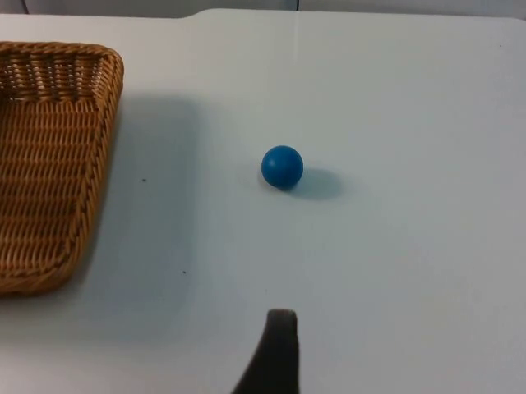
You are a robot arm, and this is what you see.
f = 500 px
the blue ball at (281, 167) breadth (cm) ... 4
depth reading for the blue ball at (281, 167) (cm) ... 50
